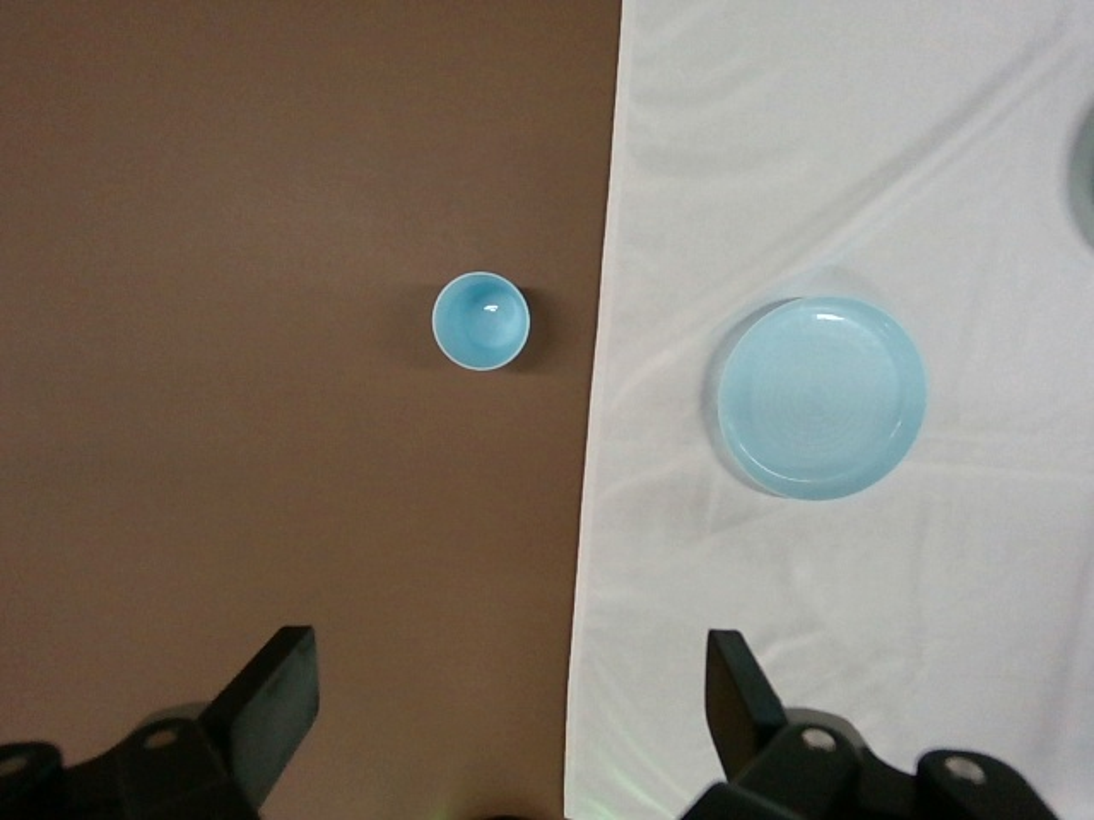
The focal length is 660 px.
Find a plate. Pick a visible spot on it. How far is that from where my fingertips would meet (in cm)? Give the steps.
Where the fingertips would meet: pixel (510, 667), depth: about 16.4 cm
Plate: pixel (823, 388), depth: about 59.6 cm
Ahead = object depth - fingertip depth = 59.6 - 16.4 = 43.2 cm
Right of the fingertips: about 25.5 cm
Down from the fingertips: about -8.8 cm
Total distance = sqrt(ahead^2 + right^2 + down^2) = sqrt(43.2^2 + 25.5^2 + (-8.8)^2) = 50.9 cm
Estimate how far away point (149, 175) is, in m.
0.583
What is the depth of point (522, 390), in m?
0.608
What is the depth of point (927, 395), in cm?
59.2
